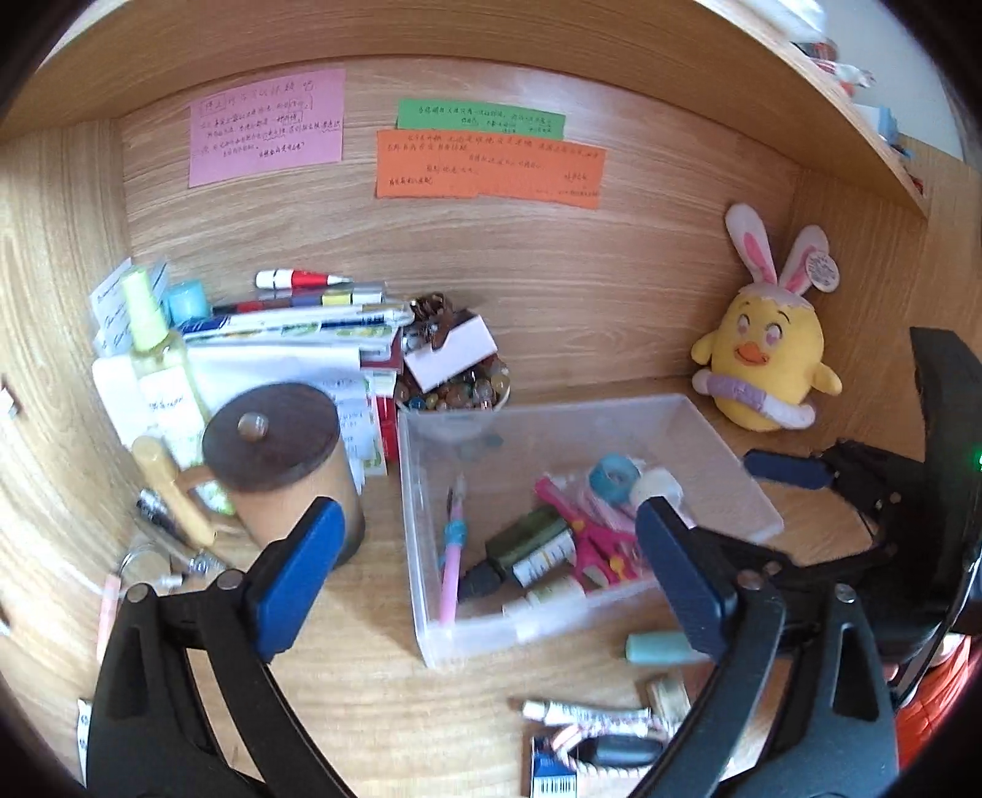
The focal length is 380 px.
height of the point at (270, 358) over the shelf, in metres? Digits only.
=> 0.142
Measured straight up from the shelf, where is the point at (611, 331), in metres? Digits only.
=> 0.071
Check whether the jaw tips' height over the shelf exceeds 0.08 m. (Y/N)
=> Y
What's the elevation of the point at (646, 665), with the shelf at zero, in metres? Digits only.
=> 0.000
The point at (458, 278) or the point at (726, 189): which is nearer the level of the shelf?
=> point at (458, 278)
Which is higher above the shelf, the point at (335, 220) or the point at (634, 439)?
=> point at (335, 220)
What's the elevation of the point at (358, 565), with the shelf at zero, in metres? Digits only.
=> 0.000
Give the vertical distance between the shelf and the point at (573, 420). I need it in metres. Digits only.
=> 0.061
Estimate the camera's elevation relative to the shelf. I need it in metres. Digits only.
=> 0.252
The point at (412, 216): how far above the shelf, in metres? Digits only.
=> 0.192
